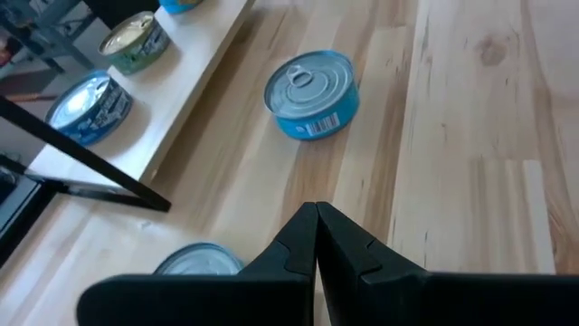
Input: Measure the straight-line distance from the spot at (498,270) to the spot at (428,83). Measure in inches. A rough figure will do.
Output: 6 inches
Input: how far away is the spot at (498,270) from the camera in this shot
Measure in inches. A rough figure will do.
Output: 6 inches
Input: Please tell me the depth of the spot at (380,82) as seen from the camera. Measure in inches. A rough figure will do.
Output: 11 inches
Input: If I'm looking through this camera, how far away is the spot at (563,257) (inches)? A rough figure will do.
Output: 6 inches
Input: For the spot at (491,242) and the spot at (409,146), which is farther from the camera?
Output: the spot at (409,146)
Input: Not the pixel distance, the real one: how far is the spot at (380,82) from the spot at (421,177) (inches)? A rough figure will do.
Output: 4 inches
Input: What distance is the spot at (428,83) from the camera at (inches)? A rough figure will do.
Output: 10 inches
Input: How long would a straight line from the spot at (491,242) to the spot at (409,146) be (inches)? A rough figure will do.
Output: 3 inches
